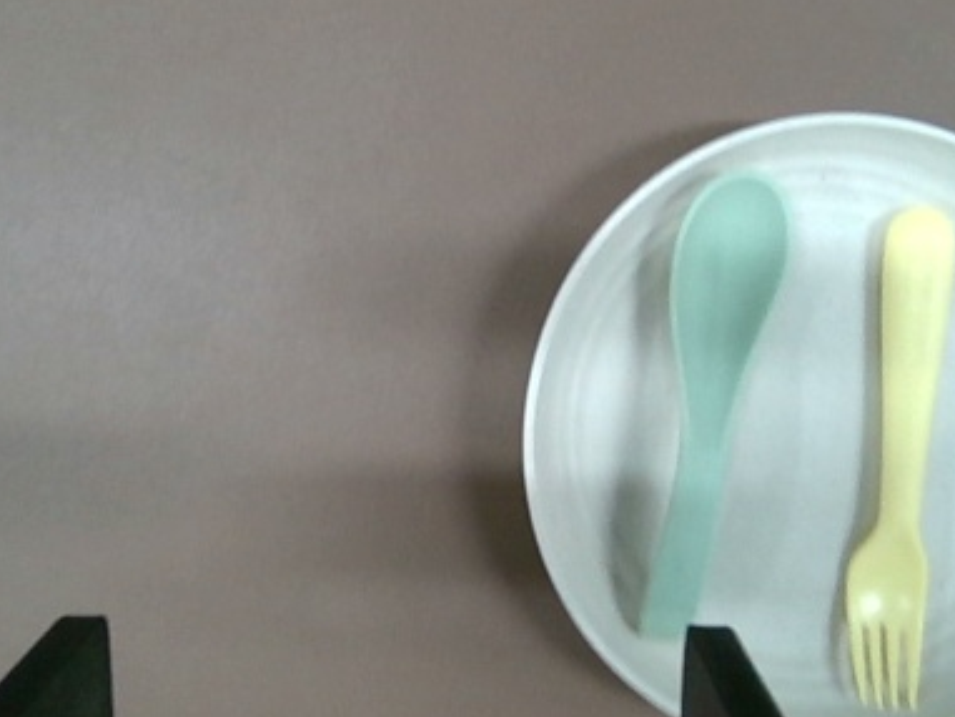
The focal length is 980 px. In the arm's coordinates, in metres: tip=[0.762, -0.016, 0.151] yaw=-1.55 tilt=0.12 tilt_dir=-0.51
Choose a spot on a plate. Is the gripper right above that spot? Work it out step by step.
Plate: at (808, 452)
Where the gripper would land: (401, 508)
Offset right in the picture ≈ 0.136 m
Offset up in the picture ≈ 0.014 m
Picture right, in the arm's axes = (cos(yaw), sin(yaw)) = (cos(-1.55), sin(-1.55)) = (0.021, -1.000)
Picture up, in the arm's axes = (-sin(yaw), cos(yaw)) = (1.000, 0.021)
Move = offset right * picture right + offset up * picture up = 0.136 * (0.021, -1.000) + 0.014 * (1.000, 0.021) = (0.017, -0.136) m
Target = tip + move = (0.762, -0.016) + (0.017, -0.136) = (0.779, -0.152) m
Distance to move = sqrt(0.017^2 + (-0.136)^2) = 0.137 m
Lined up (within 0.02 m)? 0.137 >= 0.02, so no
